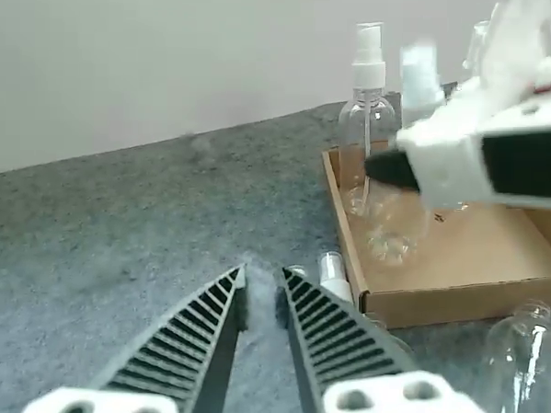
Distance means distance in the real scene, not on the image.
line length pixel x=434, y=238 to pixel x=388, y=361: 0.246 meters
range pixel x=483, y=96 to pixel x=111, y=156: 0.394 meters
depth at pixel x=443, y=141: 0.174 meters
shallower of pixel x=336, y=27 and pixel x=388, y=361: pixel x=388, y=361
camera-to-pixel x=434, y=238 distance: 0.314 meters
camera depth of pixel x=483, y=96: 0.169 meters
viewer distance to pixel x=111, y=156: 0.460 meters
